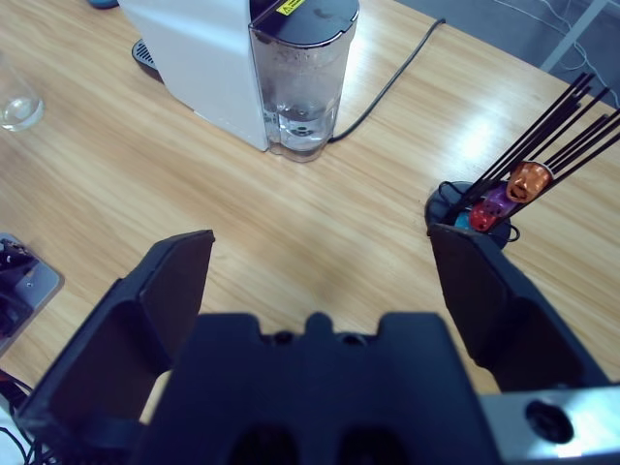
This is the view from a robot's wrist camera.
farther item, the spot at pixel (246, 150) vs the spot at pixel (90, 296) - The spot at pixel (246, 150).
distance camera to the spot at pixel (69, 325) - 31.2 cm.
estimated depth of the spot at pixel (472, 201) - 32.5 cm.
